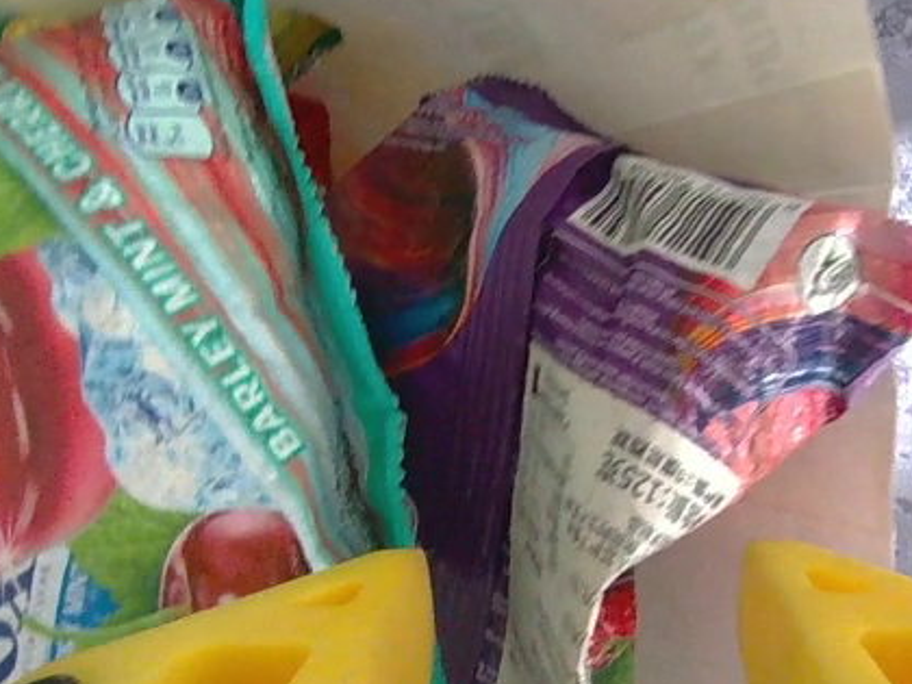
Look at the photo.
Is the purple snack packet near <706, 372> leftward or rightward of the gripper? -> I'd say right.
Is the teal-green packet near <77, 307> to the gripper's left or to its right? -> Looks like left.
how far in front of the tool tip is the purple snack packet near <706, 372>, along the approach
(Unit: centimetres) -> Looks like 2.4cm.
